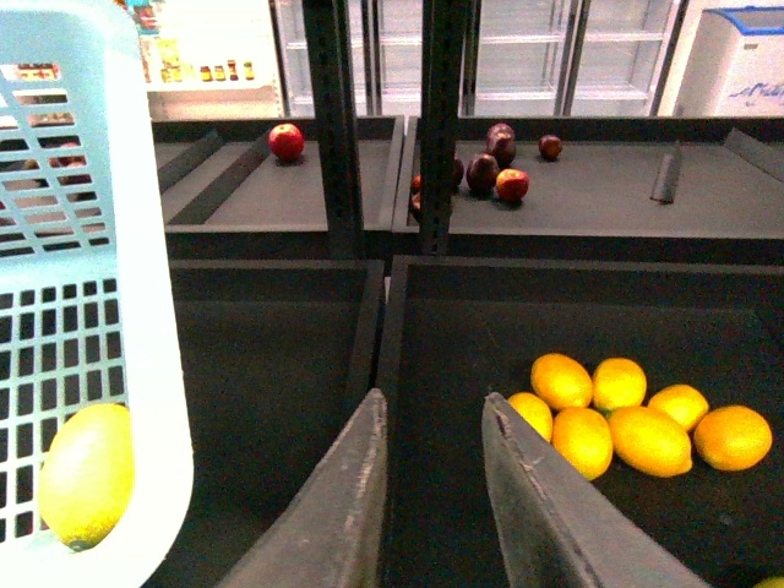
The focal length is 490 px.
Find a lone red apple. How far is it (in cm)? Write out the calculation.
Pixel: (288, 141)
Edge pixels: (286, 124), (286, 163)
Apparent size = 163 - 124 = 39 px
True size ≈ 10.7 cm
Distance = focal length × true size / apparent size = 490 × 10.7 / 39 = 134.4 cm
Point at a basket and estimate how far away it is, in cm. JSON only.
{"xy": [72, 281], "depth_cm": 36.1}
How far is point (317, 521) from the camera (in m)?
0.065
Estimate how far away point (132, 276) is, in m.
0.186
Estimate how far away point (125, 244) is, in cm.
19.2
